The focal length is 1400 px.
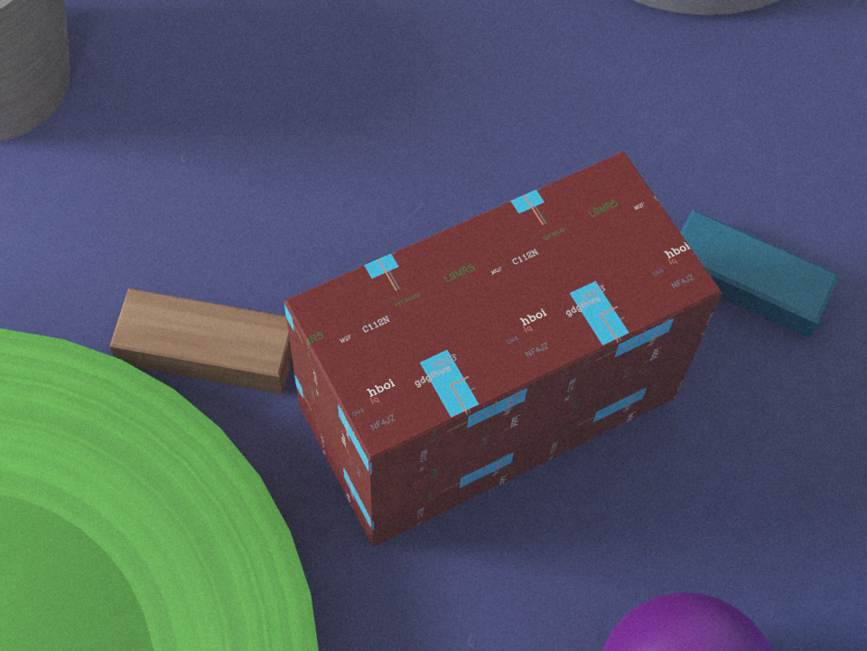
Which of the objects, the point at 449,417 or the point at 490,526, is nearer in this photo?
the point at 449,417

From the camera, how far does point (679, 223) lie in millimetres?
547

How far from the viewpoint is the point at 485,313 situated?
0.43m

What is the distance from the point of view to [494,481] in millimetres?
489

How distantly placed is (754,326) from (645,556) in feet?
0.33

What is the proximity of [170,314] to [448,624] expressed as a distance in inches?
5.85

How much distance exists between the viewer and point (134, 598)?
47.0 centimetres

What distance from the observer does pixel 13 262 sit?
0.53 metres

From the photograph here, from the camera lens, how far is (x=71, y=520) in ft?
1.58

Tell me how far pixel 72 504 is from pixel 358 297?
0.13 metres

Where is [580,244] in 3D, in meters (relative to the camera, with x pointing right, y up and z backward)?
(0.047, 0.026, -0.445)

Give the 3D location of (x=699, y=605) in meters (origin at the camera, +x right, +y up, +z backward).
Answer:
(0.082, -0.086, -0.428)

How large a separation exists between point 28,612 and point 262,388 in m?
0.11

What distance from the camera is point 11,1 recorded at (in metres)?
0.48

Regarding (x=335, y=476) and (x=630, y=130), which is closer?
(x=335, y=476)

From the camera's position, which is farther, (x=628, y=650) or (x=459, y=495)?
(x=459, y=495)

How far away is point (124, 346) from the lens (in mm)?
499
